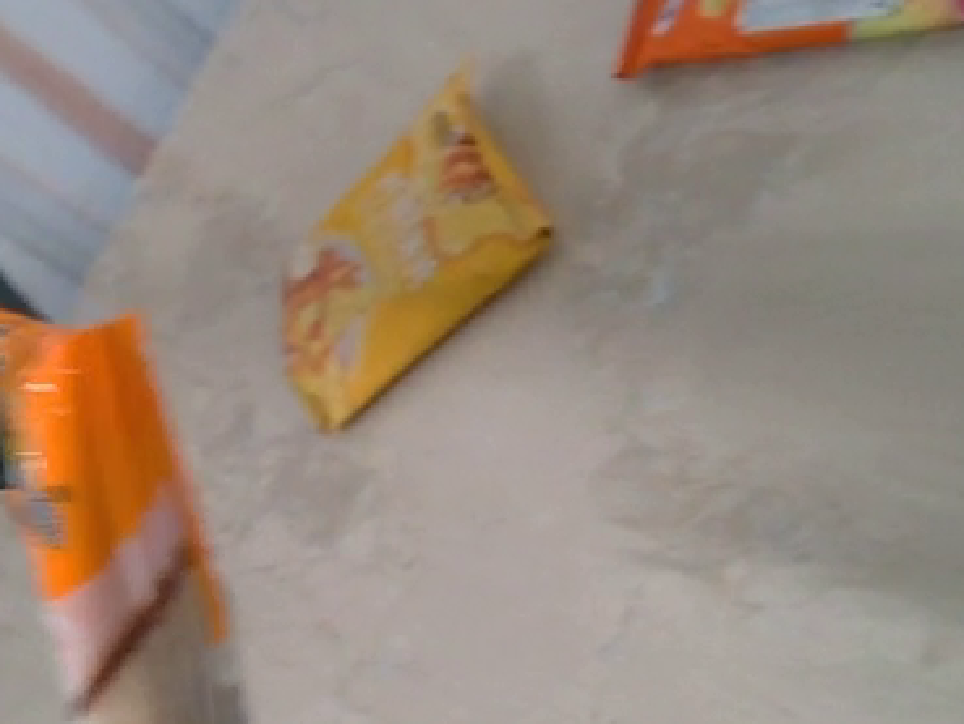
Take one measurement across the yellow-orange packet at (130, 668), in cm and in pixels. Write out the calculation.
Real span ≈ 1.7 cm
Opposite edges: (68, 690), (227, 636)
Apparent span = sqrt((227 - 68)^2 + (690 - 636)^2) = 168 px
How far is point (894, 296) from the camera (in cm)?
29.3
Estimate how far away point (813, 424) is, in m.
0.294
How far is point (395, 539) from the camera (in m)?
0.404
